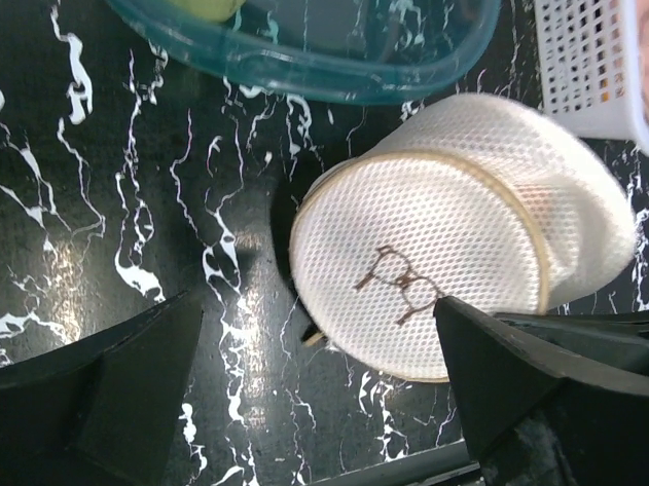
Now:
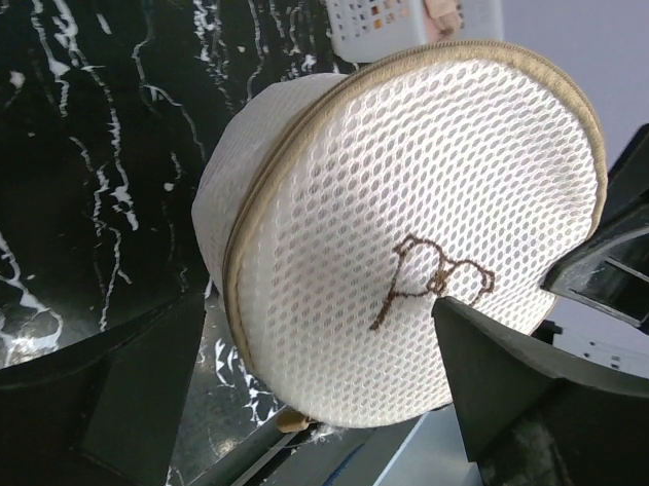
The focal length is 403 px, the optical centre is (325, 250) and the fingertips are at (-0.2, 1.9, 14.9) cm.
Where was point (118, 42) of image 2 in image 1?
[338, 129]
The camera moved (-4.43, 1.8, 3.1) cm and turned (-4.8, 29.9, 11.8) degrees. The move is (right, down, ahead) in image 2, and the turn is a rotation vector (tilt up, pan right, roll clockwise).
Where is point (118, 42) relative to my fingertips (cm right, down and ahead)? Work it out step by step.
Same point in image 1: (338, 129)
Lens distortion: small
Without the rotation = (338, 129) rotated by (4.8, -29.9, -11.8) degrees = (72, 93)
Parallax in y = 93 - 42 = 51 px
Pixels from centre = 93 - 250 = -157 px
Depth = (focal length × move down - pixels from centre × move ahead) / parallax = (403 × 1.8 - (-157) × 3.1) / 51 = (725.4 - (-486.7)) / 51 = 1212.1 / 51 = 23.8 cm
Right of the camera ≈ -12.5 cm
Down from the camera ≈ -12.5 cm
From the fingertips = (right, down, depth) - fingertips = (-12.5, -12.5, 23.8) - (-0.2, 1.9, 14.9) = (-12.3, -14.4, 8.9) cm
Between the fingers? no
